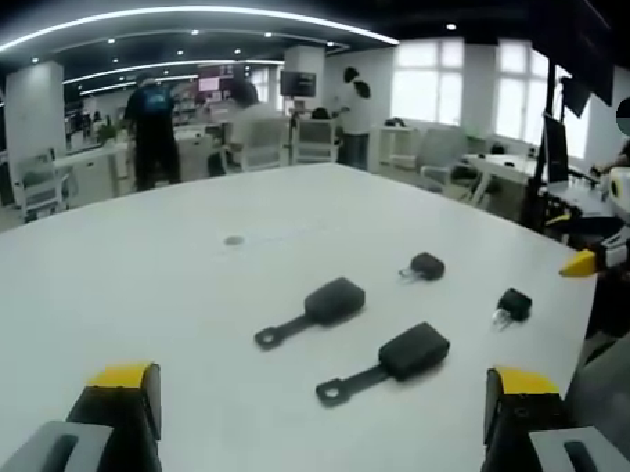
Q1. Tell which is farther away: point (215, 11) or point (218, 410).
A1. That's point (215, 11).

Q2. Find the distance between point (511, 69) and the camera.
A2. That's 9.8 feet.

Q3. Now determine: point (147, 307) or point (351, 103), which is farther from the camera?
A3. Point (351, 103) is the more distant one.

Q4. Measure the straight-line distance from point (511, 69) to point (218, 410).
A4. Looks like 15.4 feet.

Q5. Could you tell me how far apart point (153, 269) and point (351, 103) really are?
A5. About 11.9 feet, straight-line.

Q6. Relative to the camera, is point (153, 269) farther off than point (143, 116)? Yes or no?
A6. No

